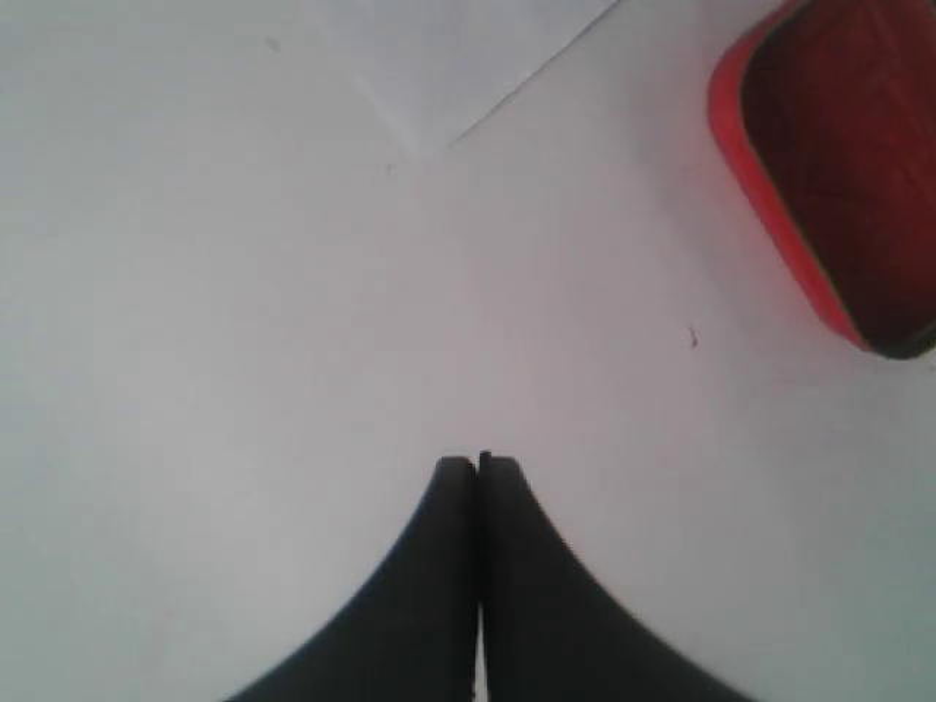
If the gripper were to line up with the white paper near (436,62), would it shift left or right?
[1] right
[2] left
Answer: 2
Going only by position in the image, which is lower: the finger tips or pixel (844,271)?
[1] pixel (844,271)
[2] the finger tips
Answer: 2
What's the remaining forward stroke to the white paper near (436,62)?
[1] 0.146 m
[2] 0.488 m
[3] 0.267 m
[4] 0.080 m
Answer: 1
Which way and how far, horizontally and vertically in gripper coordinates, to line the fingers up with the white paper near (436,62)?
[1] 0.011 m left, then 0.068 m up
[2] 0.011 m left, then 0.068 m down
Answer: 1
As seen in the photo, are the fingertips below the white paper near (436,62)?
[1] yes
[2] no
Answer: 1
